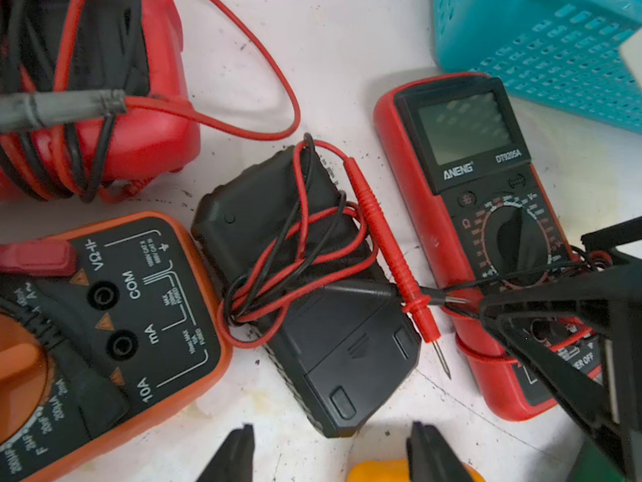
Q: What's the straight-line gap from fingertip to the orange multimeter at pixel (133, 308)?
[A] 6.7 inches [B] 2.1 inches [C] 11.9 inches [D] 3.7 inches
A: [D]
